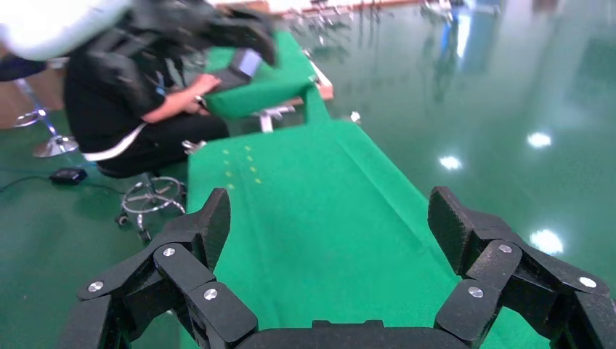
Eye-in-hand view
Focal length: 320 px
Quick one: depth of the point at (141, 33) (cm)? Return JSON. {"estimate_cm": 27}
How far does the camera sit from the point at (542, 156) (cm)? Return JSON. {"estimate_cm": 180}
The point at (381, 62) is how far from the camera (cm)? Return JSON. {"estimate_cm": 317}
